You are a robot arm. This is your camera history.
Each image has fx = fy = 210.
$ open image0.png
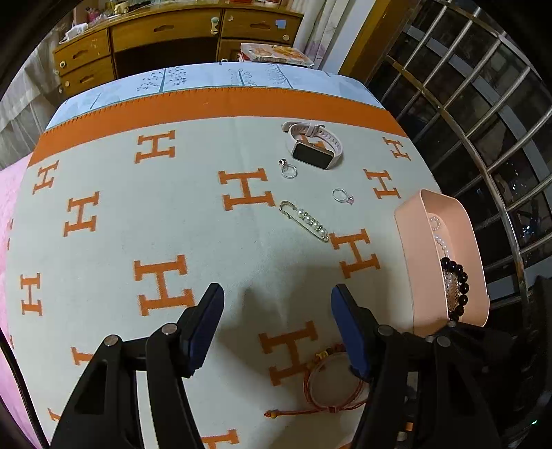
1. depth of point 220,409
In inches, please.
4.6 in
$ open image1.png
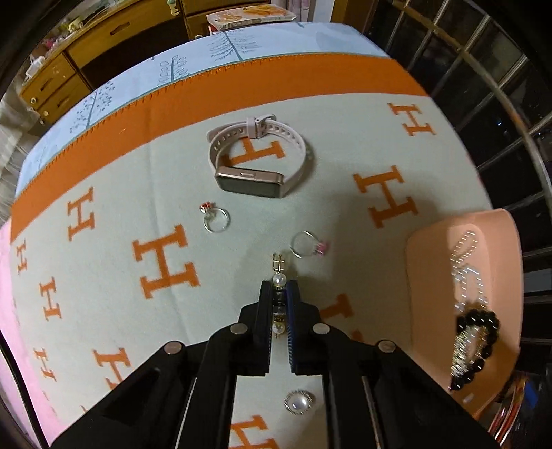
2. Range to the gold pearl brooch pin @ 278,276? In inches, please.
5.1 in
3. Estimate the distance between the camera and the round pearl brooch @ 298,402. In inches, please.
4.5 in
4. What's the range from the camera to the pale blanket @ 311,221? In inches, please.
5.6 in
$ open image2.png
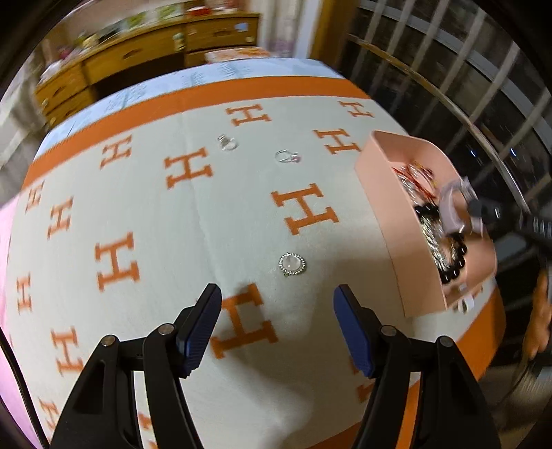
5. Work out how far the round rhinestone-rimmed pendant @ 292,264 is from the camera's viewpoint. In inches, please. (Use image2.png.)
6.5 in
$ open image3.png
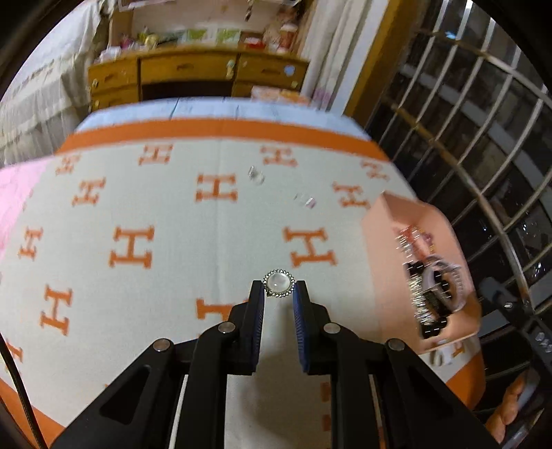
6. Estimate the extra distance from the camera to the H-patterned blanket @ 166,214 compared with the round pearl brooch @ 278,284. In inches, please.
2.5 in
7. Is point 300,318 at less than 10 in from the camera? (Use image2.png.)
yes
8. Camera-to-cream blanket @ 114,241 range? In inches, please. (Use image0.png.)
5.7 in
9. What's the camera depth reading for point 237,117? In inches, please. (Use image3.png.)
13.6 in
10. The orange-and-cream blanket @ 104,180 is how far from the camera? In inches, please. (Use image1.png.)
5.7 in
